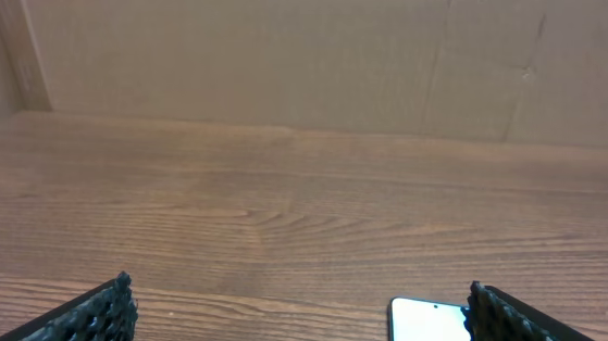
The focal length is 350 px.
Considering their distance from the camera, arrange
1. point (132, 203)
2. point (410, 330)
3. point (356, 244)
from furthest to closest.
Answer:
point (132, 203) > point (356, 244) > point (410, 330)

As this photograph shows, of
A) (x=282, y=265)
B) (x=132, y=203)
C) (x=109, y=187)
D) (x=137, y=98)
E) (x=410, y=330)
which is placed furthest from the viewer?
(x=137, y=98)

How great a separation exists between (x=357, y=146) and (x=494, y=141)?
24.5 centimetres

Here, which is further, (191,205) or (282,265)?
(191,205)

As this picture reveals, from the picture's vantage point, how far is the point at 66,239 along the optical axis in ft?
1.16

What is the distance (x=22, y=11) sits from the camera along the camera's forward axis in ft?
1.87

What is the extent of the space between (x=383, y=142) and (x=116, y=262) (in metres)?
0.42

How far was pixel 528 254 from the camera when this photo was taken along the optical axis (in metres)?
0.36

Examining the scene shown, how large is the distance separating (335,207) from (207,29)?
0.36 metres

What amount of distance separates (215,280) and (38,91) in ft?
1.85

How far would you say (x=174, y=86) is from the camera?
609mm

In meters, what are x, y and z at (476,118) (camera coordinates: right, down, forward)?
(0.293, -0.087, 0.596)

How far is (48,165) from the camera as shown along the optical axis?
47.9 cm

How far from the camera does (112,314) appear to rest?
0.08 m

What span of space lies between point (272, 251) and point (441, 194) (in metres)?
0.23

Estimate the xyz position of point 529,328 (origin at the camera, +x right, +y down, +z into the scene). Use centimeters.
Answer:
(4.7, 3.3, 7.3)

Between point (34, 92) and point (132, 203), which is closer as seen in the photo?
point (132, 203)

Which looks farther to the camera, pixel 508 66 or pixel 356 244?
pixel 508 66

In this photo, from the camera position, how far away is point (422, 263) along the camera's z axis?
1.126 ft

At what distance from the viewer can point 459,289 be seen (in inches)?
12.43

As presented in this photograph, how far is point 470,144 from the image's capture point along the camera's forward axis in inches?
23.12

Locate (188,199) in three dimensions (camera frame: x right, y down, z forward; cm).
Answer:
(-13.8, 3.5, 42.3)

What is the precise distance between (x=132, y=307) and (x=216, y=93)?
550 millimetres
